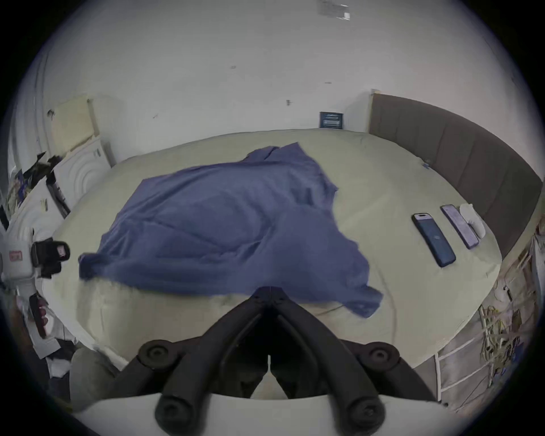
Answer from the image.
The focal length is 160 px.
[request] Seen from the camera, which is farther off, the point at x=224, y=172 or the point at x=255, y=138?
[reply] point at x=255, y=138
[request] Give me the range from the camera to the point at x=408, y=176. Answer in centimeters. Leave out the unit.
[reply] 40.7
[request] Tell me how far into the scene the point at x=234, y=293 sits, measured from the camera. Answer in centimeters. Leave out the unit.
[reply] 20.9
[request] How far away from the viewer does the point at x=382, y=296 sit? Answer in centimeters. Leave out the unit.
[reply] 18.8
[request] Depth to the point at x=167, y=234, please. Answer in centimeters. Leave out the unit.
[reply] 28.0
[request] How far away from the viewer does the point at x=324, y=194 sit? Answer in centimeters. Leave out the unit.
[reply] 35.3
